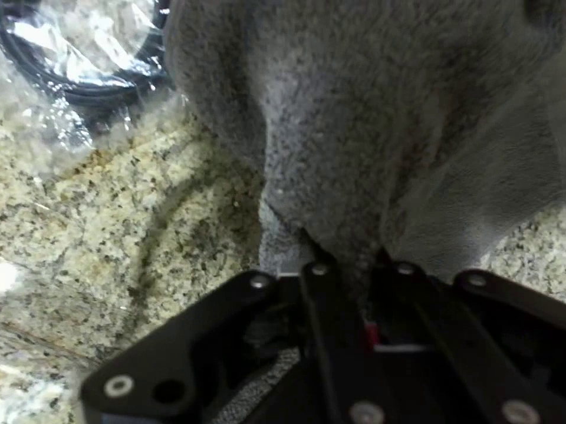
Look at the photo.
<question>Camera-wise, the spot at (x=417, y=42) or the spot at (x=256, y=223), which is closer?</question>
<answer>The spot at (x=417, y=42)</answer>
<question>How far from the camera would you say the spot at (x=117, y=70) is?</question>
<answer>30.2 cm</answer>
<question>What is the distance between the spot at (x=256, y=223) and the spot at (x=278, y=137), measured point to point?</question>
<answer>21.2 cm</answer>
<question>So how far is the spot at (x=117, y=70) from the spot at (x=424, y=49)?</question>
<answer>24.2 cm</answer>
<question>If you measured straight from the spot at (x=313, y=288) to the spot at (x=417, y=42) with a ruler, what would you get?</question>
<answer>7.6 cm</answer>
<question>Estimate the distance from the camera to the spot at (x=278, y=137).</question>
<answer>13.8 cm</answer>
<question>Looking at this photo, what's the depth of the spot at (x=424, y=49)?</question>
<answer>12.7 cm</answer>
